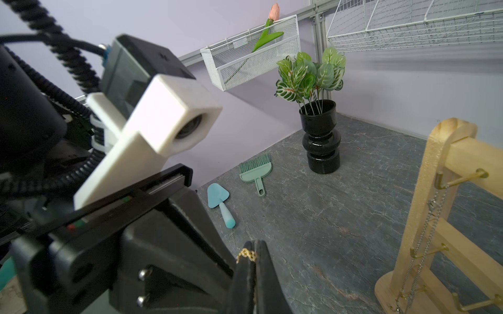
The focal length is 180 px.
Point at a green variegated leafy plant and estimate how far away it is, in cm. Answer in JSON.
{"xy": [308, 77], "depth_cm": 39.5}
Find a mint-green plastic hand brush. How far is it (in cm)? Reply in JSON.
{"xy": [255, 168], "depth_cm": 62.8}
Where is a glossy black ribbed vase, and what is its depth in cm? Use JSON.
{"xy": [322, 136], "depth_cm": 46.2}
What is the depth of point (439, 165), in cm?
13.2
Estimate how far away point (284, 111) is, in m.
0.728
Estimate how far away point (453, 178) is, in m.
0.137
